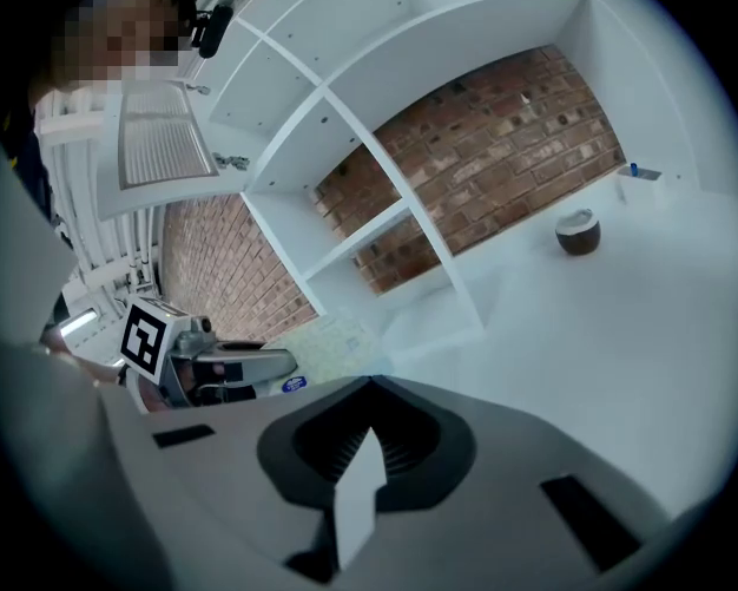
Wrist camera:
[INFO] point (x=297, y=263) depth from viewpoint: 37.8 cm
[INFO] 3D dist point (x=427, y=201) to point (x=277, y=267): 72.4 cm
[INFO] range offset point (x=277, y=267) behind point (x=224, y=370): 67.8 cm
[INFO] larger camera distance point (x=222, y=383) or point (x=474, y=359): point (x=474, y=359)
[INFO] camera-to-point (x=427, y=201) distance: 50.0 cm
